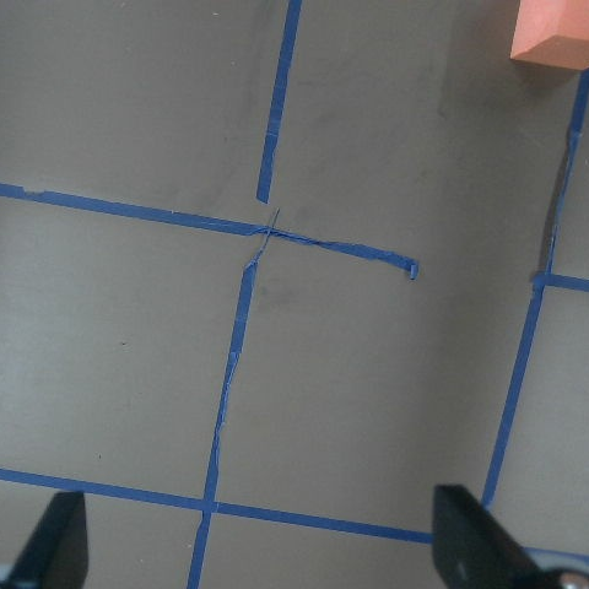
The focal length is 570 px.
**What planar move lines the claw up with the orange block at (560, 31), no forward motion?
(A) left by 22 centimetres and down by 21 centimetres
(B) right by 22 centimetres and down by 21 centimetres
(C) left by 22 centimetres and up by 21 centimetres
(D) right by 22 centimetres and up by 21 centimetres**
(D)

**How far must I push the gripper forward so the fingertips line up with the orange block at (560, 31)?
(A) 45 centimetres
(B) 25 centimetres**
(B)

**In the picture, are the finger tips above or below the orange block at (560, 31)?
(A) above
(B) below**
(B)

